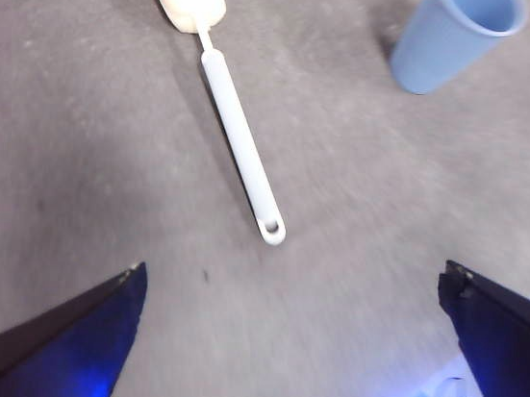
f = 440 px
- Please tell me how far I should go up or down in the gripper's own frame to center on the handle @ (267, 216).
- The gripper should go 6.8 centimeters down.
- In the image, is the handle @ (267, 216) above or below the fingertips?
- In the image, the handle @ (267, 216) is above the fingertips.
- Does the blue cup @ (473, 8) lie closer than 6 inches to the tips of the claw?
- No.
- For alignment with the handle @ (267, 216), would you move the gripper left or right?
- I'd say left.
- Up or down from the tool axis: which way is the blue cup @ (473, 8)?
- Go up.
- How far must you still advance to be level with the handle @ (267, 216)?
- The handle @ (267, 216): 19.6 centimeters.
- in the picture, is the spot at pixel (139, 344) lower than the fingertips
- Yes.
